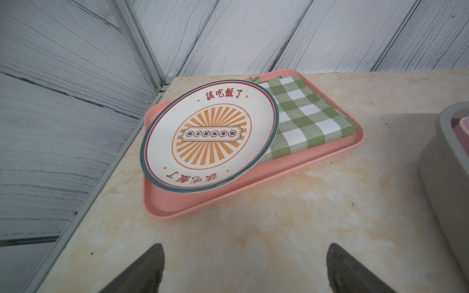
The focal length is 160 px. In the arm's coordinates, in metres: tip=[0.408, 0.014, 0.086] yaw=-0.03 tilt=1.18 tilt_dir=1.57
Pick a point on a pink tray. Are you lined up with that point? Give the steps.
Pink tray: at (166, 204)
Where the gripper would land if lowered straight down: (244, 268)
Error right in the picture ≈ -0.091 m
Error up in the picture ≈ 0.058 m
Picture right, in the arm's axes = (cos(yaw), sin(yaw)) = (cos(-0.03), sin(-0.03)) = (1.000, -0.030)
Picture up, in the arm's axes = (-sin(yaw), cos(yaw)) = (0.030, 1.000)
Move = error right × picture right + error up × picture up = -0.091 × (1.000, -0.030) + 0.058 × (0.030, 1.000) = (-0.089, 0.061) m
New position = tip + move = (0.408, 0.014) + (-0.089, 0.061) = (0.319, 0.075) m
Length of the move = √((-0.089)² + 0.061²) = 0.108 m
Lined up (within 0.02 m)? 0.108 ≥ 0.02, so no
